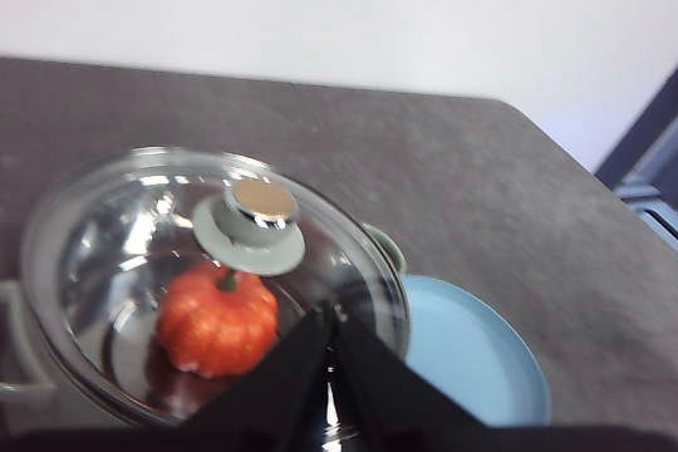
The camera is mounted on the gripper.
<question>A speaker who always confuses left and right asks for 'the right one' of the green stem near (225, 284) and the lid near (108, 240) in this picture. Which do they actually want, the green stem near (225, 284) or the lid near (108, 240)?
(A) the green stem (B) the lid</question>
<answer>B</answer>
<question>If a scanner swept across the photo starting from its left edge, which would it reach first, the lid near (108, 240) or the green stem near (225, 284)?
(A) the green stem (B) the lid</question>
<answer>B</answer>
